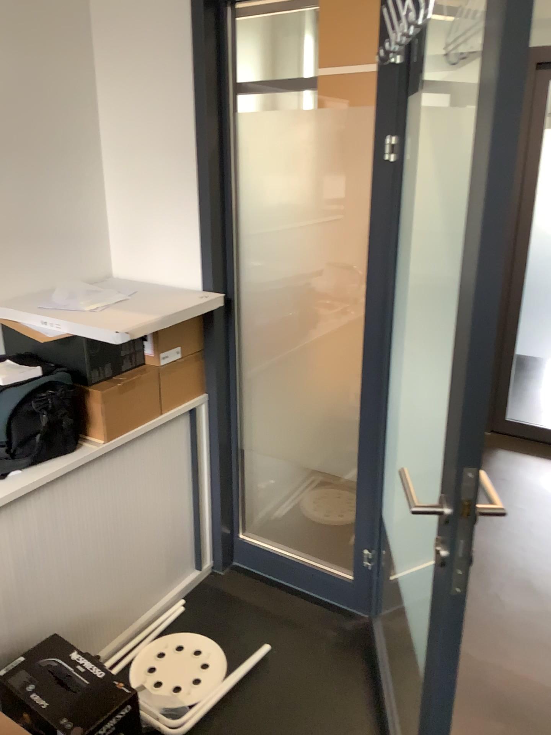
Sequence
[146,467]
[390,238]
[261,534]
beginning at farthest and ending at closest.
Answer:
[261,534], [146,467], [390,238]

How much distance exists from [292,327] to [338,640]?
1105 mm

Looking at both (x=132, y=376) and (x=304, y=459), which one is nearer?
(x=132, y=376)

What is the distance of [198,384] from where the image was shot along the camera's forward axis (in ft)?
7.26

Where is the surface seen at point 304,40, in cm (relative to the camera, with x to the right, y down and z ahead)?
(15, -161, 304)

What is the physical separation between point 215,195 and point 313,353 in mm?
633

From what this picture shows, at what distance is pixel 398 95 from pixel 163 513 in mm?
1586

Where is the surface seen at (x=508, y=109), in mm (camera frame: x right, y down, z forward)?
(312, -334, 805)

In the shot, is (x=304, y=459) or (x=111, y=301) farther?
(x=304, y=459)

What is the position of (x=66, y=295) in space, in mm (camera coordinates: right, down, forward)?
(-710, -217, 2055)

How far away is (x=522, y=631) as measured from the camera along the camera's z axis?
7.02 ft

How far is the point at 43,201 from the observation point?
203 cm

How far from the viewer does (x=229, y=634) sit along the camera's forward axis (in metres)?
2.12

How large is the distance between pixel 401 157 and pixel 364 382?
705 millimetres

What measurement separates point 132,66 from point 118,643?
1.96 m

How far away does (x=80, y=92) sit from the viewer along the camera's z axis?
2088mm

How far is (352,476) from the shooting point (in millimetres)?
2186

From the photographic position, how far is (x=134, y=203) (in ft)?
7.27

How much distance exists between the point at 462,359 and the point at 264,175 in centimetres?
129

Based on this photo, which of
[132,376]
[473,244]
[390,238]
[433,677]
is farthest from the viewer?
[132,376]

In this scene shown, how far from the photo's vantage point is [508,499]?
9.80 ft

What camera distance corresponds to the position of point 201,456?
7.53ft

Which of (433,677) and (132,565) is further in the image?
(132,565)
